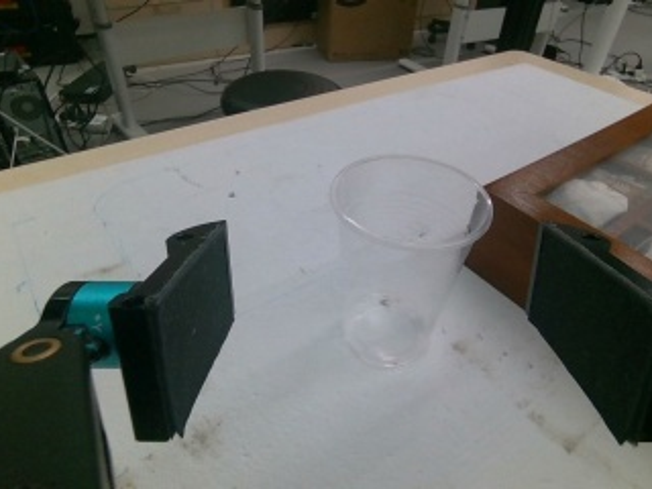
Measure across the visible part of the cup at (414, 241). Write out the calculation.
Physical size ~ 10.4 cm
Edge pixels: (407, 155), (425, 352)
Apparent size = sqrt((425 - 407)**2 + (352 - 155)**2) = 198 px
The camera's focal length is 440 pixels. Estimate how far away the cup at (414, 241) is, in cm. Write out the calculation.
Distance = focal length * physical size / apparent size = 440 * 10.4 / 198 = 23.1 cm
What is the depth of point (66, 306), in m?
0.08
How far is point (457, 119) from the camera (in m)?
0.48
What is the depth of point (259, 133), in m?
0.43
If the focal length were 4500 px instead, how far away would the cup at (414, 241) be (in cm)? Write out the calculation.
Distance = focal length * physical size / apparent size = 4500 * 10.4 / 198 = 236.4 cm
